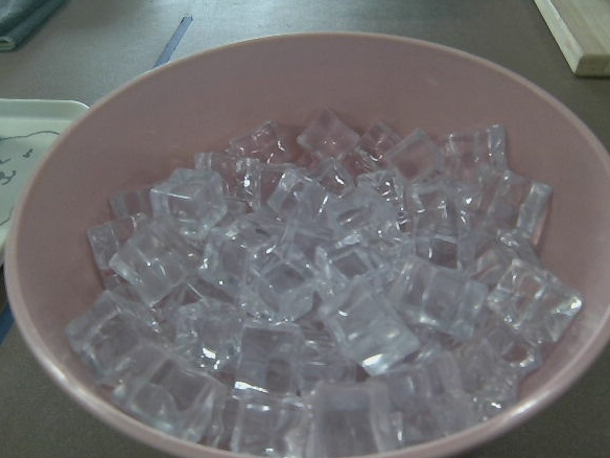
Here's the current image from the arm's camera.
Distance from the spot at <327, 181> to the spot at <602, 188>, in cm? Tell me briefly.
Estimated: 11.0 centimeters.
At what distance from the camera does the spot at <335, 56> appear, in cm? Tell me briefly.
Depth: 24.0 centimeters.
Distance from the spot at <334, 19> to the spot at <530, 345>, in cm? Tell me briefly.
40.6 centimeters
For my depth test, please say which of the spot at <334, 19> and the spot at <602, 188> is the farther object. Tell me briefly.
Looks like the spot at <334, 19>.
